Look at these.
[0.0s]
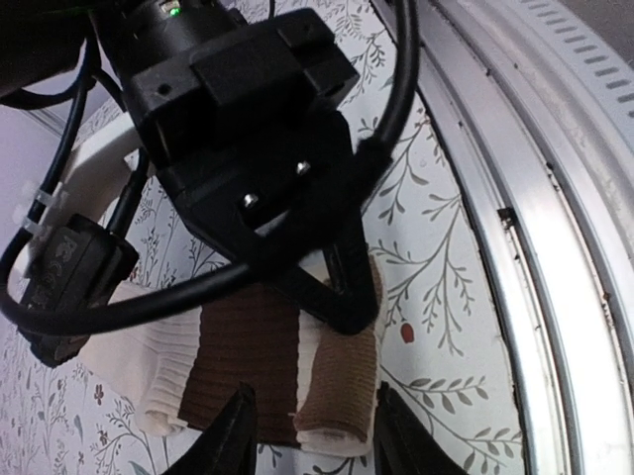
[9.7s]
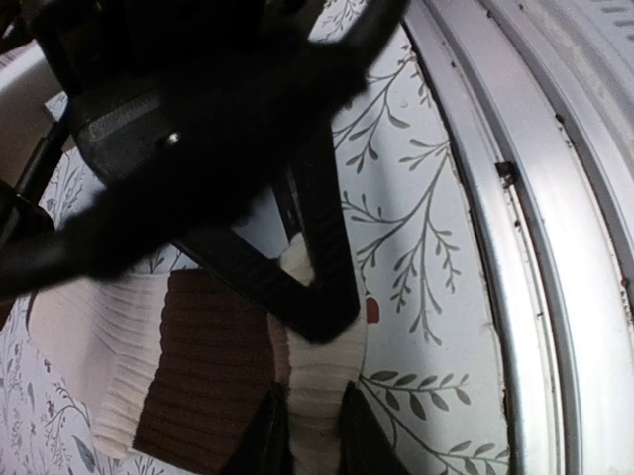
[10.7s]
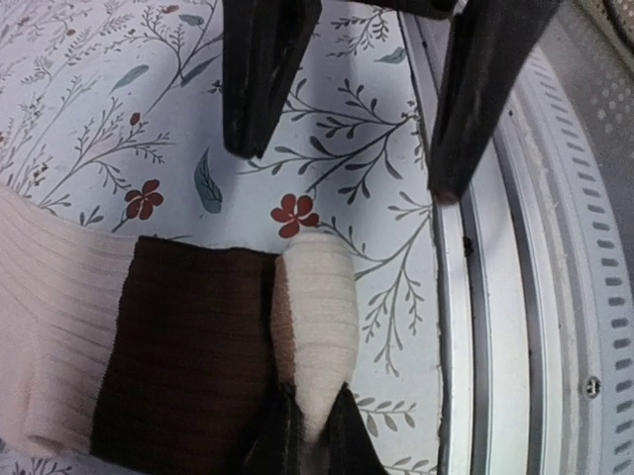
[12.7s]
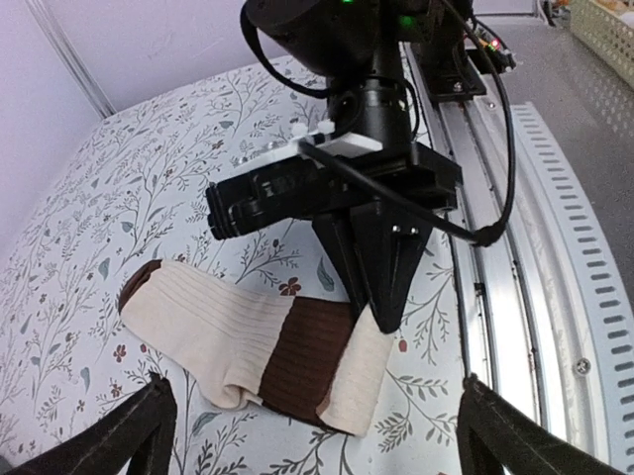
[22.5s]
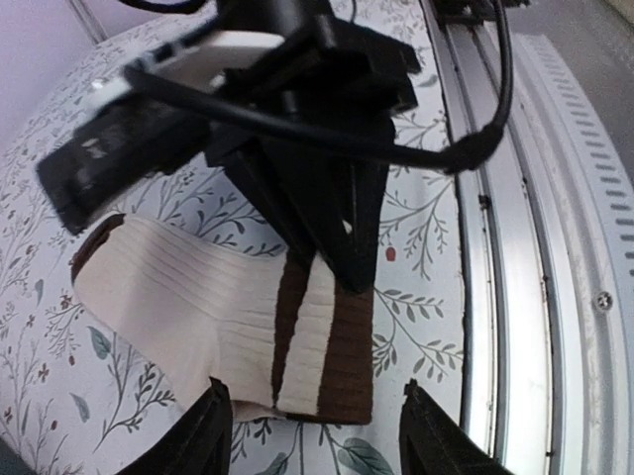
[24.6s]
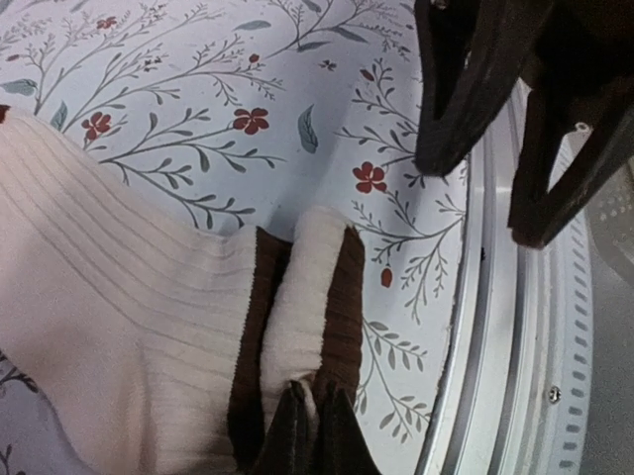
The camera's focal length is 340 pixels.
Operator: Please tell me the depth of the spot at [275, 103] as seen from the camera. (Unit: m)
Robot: That's 0.160 metres.
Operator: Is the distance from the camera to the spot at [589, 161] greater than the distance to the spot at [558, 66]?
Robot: no
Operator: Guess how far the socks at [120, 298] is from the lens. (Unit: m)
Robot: 0.098 metres, roughly.
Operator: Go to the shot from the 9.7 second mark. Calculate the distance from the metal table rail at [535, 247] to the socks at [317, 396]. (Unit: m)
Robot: Approximately 0.078 metres.
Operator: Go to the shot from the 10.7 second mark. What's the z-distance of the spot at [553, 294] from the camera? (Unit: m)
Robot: The spot at [553, 294] sits about 0.126 metres away.
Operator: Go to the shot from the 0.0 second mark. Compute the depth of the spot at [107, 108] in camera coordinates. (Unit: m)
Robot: Roughly 0.528 metres.
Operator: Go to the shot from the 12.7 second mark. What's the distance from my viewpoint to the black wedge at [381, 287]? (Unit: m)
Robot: Depth: 0.185 metres.
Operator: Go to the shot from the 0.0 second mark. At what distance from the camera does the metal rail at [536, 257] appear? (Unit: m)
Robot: Roughly 0.116 metres.
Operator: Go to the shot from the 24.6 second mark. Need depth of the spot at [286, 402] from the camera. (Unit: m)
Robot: It's about 0.082 metres away.
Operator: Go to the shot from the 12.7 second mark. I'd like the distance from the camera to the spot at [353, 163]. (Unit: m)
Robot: It's 0.181 metres away.
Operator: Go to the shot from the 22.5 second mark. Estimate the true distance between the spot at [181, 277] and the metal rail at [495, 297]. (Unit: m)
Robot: That's roughly 0.172 metres.
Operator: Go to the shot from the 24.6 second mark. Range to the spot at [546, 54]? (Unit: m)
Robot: 0.099 metres or so.
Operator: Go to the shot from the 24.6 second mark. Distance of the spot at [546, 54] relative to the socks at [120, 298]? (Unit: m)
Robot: Just about 0.181 metres.
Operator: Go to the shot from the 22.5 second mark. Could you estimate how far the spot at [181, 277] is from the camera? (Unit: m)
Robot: The depth is 0.187 metres.
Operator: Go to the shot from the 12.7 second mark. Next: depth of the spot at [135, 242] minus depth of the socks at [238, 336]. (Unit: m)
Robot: Around 0.107 metres deeper.
